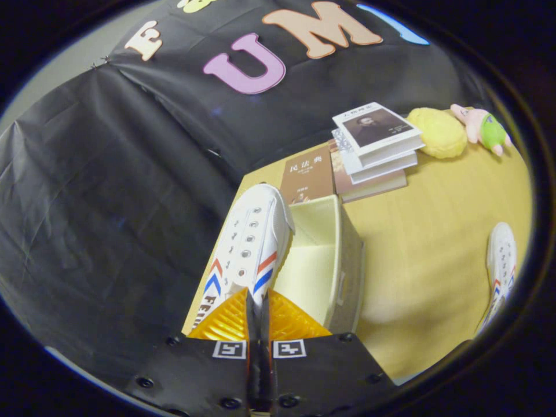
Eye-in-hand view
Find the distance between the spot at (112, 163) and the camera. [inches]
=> 21.9 inches.
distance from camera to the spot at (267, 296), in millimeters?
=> 124 millimeters.
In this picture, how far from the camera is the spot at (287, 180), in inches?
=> 23.1 inches.
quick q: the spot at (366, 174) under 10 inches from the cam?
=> No.
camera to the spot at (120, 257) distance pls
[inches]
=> 20.9 inches.
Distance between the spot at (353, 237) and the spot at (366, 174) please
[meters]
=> 0.200 meters.
